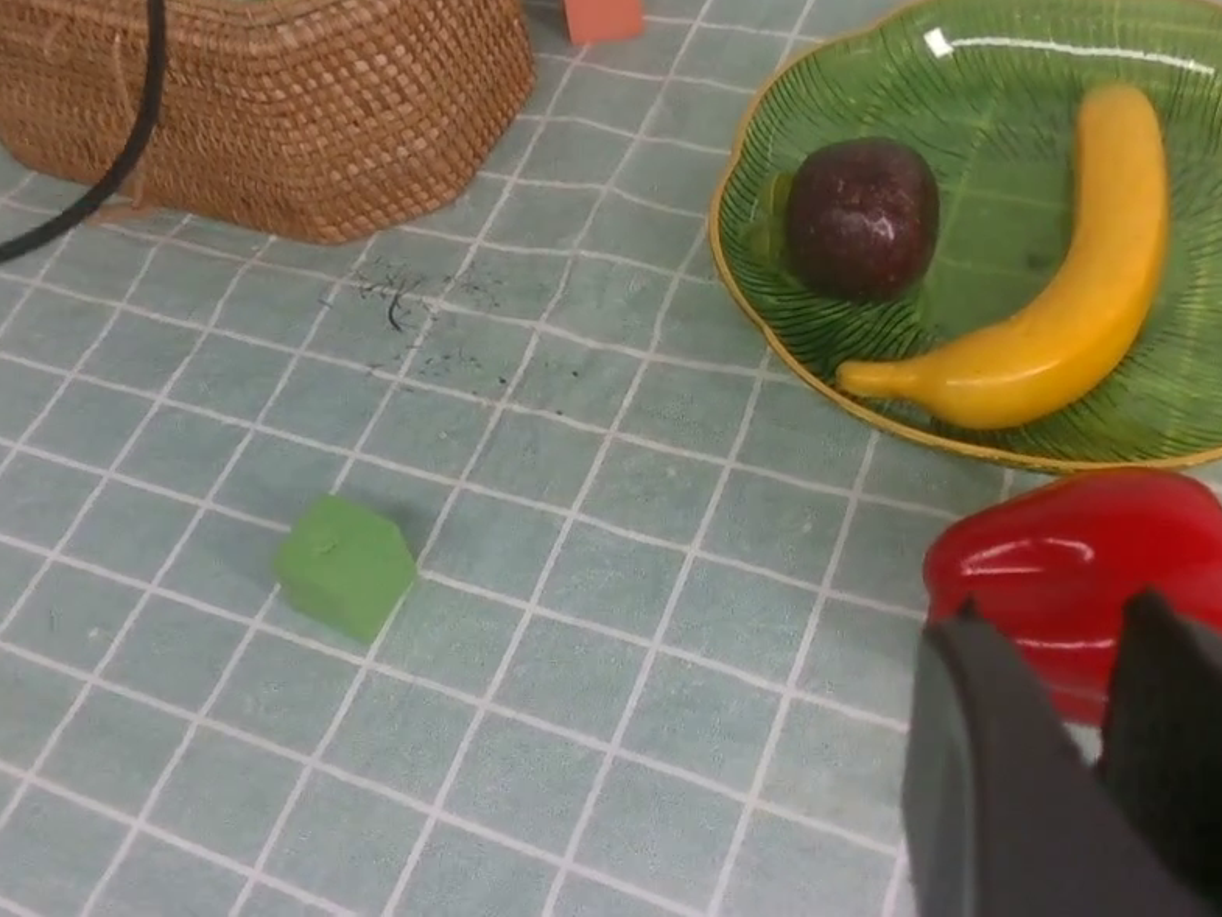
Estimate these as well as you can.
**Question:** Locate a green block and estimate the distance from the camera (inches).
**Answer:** (346,561), 19.6 in

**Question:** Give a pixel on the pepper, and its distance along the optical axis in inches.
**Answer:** (1081,558), 16.3 in

